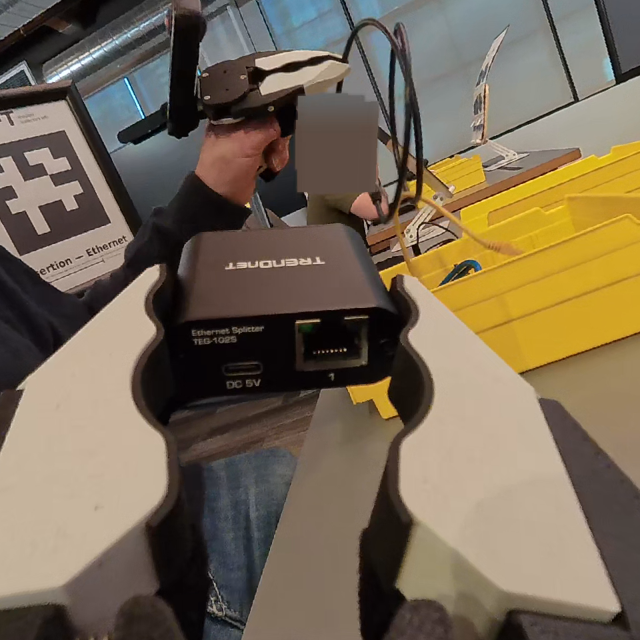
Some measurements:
Between the framed marker sign located at <30, 185> and the black switch located at <265, 289>, the distance is 0.757 m.
From the viewpoint of this photo, the framed marker sign located at <30, 185> is 0.739 m away.
The distance from pixel <459, 191> to pixel <549, 391> is 1.804 m.
The segment joining pixel <618, 397> and pixel <345, 587> has a length of 0.235 m.
The z-distance from the camera to the black switch located at <265, 289> is 0.124 m.
Pixel <511, 289> has a depth from the camera of 0.457 m.
